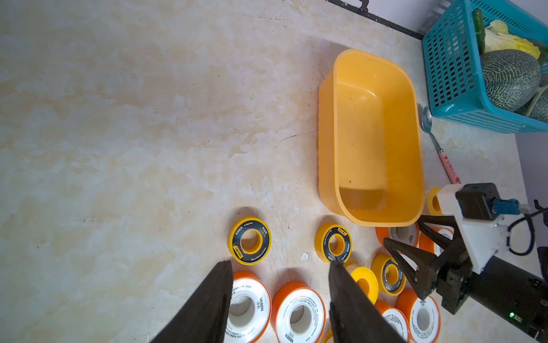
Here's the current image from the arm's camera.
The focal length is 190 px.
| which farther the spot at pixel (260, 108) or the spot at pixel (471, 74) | The spot at pixel (471, 74) |
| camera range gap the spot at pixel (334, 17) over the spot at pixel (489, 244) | 15cm |
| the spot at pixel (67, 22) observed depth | 23cm |
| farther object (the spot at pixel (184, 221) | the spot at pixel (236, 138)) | The spot at pixel (236, 138) |
